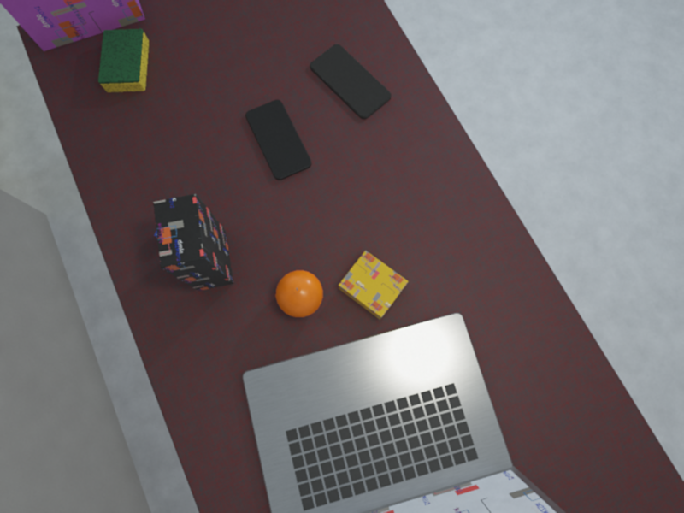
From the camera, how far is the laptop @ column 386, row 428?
around 69.5 centimeters
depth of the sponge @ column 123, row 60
around 83.3 centimeters
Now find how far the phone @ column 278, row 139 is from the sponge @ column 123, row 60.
around 31.3 centimeters
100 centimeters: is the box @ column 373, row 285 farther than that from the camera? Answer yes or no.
no
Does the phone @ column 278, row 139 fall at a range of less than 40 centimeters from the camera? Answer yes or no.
no
